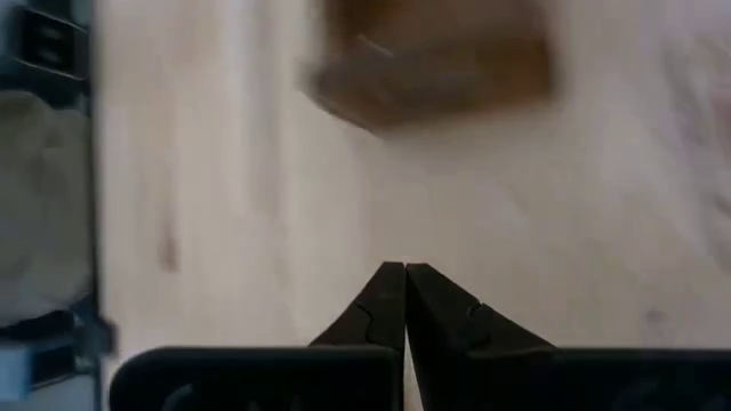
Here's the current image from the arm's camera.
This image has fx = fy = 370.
Q: farther from camera: the surface at 227,254 than the surface at 458,324? Yes or no?
A: Yes
Q: At what distance from the camera does the surface at 433,185 appear in cm?
A: About 16.4 centimetres
Q: is the surface at 626,17 closer than 6 centimetres to the camera
Yes or no?
A: No
Q: From where this photo was taken, how far away is the surface at 321,196 in cm?
A: About 19.5 centimetres
